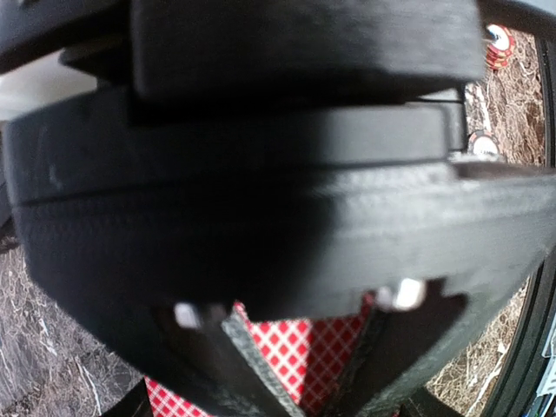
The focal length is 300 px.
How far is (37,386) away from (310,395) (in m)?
0.390

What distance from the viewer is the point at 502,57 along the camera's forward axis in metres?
0.179

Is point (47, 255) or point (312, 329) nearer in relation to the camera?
point (47, 255)

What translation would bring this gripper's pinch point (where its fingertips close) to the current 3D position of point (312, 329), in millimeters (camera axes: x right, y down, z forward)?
(6, -29, -34)

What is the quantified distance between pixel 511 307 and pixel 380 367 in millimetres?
263

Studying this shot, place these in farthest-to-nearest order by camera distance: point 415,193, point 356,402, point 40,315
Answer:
1. point 40,315
2. point 356,402
3. point 415,193

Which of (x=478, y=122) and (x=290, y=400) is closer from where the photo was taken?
(x=290, y=400)

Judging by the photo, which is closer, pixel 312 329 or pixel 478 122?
pixel 312 329

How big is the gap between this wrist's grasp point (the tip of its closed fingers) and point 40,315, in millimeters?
295

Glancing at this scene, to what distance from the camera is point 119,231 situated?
2.7 cm

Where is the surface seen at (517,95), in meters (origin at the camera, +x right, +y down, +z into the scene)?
(0.230, -0.106, 0.196)

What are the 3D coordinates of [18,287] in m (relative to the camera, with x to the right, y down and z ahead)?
(-0.280, 0.087, 0.241)

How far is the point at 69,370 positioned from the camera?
238 mm

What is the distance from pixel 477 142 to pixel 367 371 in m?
0.226

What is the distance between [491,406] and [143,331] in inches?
13.99

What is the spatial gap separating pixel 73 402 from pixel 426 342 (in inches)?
14.96

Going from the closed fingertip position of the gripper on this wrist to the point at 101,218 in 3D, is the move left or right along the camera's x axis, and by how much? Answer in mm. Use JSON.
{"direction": "left", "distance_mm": 20}

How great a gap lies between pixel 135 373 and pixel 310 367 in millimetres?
248

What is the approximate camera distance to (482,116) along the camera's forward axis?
0.201 m

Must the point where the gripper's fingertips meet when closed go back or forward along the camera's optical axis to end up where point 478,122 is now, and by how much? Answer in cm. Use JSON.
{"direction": "forward", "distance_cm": 10.9}

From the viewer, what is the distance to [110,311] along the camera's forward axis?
0.028 meters

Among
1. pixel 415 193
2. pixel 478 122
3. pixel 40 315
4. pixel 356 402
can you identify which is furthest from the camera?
pixel 40 315

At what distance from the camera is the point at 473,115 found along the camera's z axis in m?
0.202

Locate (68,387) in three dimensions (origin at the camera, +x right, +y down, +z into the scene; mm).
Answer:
(-227, 199, 239)

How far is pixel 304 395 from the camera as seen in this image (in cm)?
6.3

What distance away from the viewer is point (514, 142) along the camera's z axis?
0.198 metres

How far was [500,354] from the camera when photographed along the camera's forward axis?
0.664ft
